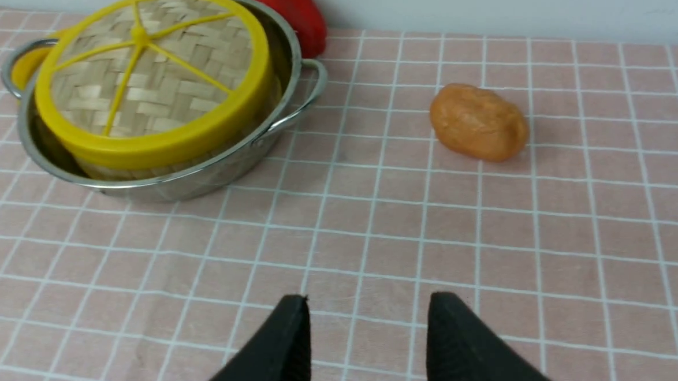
how far away is the surface at (93, 99) from the camera in this shot
[A] 475 millimeters
[B] 242 millimeters
A

am i right that the pot at (200, 175) is further from camera than the surface at (361, 370)
[A] No
[B] Yes
B

Estimate how far from the lens the surface at (171, 118) is.
[A] 1468 millimeters
[B] 463 millimeters
[C] 260 millimeters
[D] 824 millimeters
B

Could you estimate how far the surface at (12, 226) is from the camera?
[A] 1040 millimeters
[B] 534 millimeters
[C] 2024 millimeters
B

How far from the surface at (230, 157) is the pot at (200, 175)?
[A] 21 millimeters
[B] 14 millimeters
[C] 50 millimeters
[D] 32 millimeters
D

The surface at (629, 141) — depth?
[A] 860 millimeters
[B] 499 millimeters
[C] 290 millimeters
B

